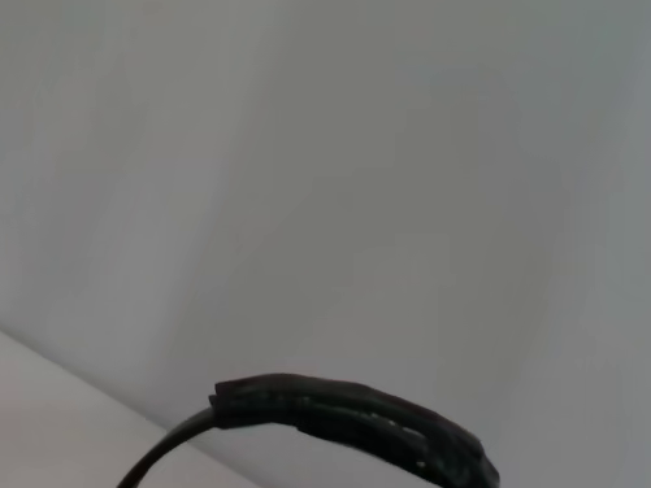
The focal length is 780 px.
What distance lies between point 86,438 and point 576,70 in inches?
15.06

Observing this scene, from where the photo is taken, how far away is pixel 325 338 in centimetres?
53.8

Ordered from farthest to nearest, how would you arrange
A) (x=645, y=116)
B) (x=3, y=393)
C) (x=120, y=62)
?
1. (x=120, y=62)
2. (x=3, y=393)
3. (x=645, y=116)

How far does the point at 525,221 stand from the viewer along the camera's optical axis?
475 millimetres

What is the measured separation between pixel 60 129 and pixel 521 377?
0.450 m

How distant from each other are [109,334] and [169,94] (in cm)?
20.0

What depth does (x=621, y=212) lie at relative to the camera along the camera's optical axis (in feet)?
1.466

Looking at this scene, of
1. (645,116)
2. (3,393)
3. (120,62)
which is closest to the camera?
(645,116)

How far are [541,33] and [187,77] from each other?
0.909 feet

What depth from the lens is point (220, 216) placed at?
594 millimetres

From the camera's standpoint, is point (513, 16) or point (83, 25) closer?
point (513, 16)

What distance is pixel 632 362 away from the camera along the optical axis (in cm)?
43.9

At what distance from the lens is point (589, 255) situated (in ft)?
1.490

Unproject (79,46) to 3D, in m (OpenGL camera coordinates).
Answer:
(-0.212, 0.171, -0.687)

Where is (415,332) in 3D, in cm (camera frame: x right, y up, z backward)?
(5.8, -5.7, -50.6)

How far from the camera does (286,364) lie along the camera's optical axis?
552 mm

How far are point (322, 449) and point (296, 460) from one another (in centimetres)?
2.2

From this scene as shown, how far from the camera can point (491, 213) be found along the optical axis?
1.595ft

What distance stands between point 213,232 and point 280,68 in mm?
132

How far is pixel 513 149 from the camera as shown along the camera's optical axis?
482 mm

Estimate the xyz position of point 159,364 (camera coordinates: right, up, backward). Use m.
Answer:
(-0.129, -0.093, -0.609)

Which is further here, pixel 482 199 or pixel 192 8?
pixel 192 8

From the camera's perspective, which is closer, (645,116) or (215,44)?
(645,116)
